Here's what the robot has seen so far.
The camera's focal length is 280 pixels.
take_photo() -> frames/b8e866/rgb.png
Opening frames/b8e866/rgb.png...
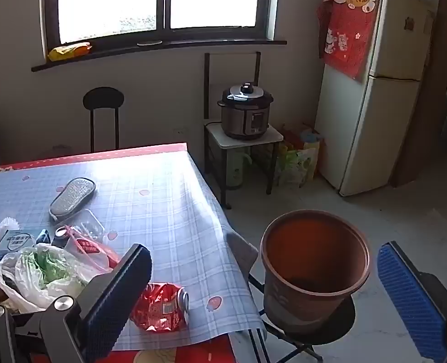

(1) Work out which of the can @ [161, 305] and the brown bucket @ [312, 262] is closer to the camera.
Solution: the can
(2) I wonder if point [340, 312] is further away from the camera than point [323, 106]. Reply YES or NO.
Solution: NO
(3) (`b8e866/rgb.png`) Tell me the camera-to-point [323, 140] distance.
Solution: 186.8 centimeters
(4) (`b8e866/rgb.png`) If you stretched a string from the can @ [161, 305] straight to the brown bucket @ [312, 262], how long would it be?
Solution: 46.4 centimeters
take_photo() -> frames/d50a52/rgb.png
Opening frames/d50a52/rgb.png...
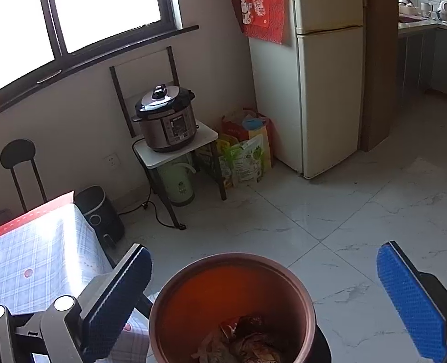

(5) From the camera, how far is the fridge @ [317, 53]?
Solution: 116.6 centimeters
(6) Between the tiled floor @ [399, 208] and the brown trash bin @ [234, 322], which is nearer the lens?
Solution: the brown trash bin
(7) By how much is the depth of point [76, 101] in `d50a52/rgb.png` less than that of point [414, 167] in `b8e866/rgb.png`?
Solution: 52.8 centimeters
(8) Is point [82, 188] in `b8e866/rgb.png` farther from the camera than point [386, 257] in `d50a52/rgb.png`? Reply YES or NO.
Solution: YES
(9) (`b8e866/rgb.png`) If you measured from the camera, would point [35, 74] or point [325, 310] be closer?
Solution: point [325, 310]
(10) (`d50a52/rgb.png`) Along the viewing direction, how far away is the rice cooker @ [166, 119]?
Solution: 120.8 centimeters
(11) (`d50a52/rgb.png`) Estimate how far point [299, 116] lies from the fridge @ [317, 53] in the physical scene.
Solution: 35.1 centimeters
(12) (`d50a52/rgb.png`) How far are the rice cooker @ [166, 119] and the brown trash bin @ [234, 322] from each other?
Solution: 92.4 centimeters
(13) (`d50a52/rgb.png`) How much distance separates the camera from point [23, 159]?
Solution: 109.0 centimeters
